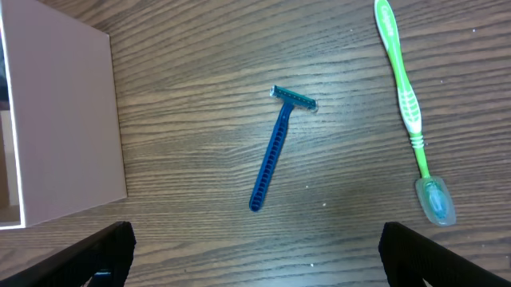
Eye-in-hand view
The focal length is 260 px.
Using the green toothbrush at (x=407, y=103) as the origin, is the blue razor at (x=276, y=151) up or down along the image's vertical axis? down
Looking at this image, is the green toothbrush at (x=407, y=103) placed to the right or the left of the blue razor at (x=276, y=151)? right
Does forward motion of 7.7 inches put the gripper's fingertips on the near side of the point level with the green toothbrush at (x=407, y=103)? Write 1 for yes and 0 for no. 0
